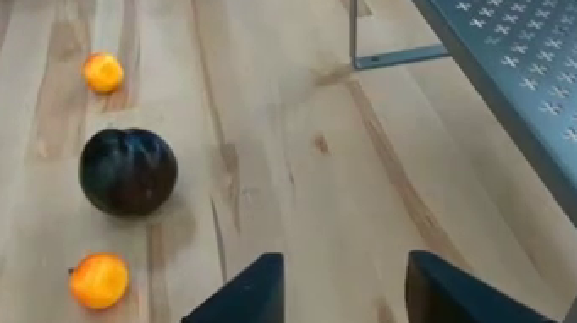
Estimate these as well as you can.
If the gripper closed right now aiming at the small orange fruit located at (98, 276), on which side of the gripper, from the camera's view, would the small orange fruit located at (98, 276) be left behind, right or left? Left
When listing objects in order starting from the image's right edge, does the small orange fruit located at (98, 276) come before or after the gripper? After
